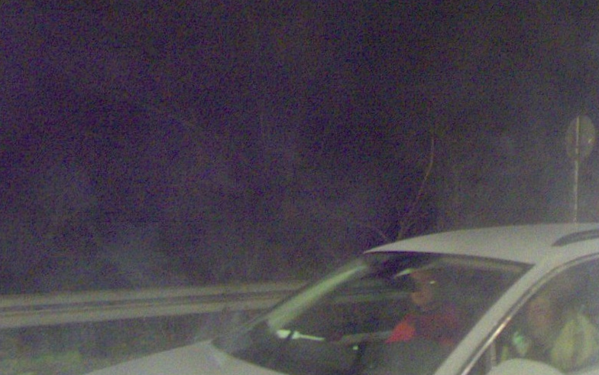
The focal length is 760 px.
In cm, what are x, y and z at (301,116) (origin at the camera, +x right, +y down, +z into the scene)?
(12, -158, 1819)

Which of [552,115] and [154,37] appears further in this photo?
[552,115]

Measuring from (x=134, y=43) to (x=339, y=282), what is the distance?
12.9 metres

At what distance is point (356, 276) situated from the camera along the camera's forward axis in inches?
131

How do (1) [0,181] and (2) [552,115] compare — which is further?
(2) [552,115]

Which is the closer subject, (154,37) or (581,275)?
(581,275)

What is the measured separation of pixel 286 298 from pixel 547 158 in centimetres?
2064

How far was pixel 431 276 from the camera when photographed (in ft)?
11.6

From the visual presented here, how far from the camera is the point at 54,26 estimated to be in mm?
15156

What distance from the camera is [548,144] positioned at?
886 inches

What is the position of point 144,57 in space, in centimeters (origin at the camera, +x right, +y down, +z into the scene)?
(-295, -244, 1610)

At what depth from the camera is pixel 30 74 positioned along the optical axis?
641 inches

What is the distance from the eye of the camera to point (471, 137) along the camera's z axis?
1603cm

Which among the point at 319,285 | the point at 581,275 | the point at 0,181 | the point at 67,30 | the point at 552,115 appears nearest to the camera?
the point at 581,275

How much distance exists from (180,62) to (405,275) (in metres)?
11.9

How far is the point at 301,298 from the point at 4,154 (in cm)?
1385

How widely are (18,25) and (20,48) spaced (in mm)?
627

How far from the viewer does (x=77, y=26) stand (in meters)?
15.3

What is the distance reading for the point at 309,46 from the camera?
17.1 m

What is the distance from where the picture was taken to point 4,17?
15.0 metres

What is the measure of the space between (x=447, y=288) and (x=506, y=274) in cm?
66

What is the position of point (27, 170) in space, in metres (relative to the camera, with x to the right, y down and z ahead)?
(-4.67, -0.27, 14.86)

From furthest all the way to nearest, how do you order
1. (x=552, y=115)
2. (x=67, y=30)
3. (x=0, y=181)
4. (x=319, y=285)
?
(x=552, y=115), (x=67, y=30), (x=0, y=181), (x=319, y=285)
